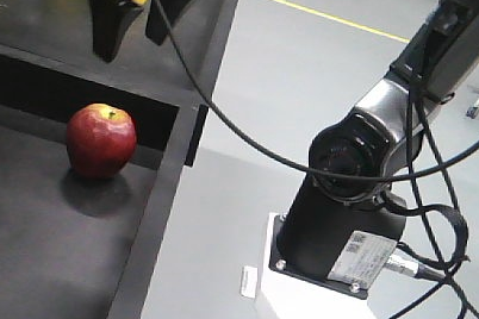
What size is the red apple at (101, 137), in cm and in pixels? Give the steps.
True span ≈ 8.2 cm
Edge pixels: (101, 104), (101, 177)
Span in the image = 177 - 104 = 73 px
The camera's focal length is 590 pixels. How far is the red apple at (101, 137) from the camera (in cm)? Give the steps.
Depth = focal length · true span / span in the image = 590 · 8.2 / 73 = 66.3 cm
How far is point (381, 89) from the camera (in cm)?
45.0
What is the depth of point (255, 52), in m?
2.91
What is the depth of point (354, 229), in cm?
48.2
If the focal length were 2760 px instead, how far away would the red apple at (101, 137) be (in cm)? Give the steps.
Depth = focal length · true span / span in the image = 2760 · 8.2 / 73 = 310.0 cm
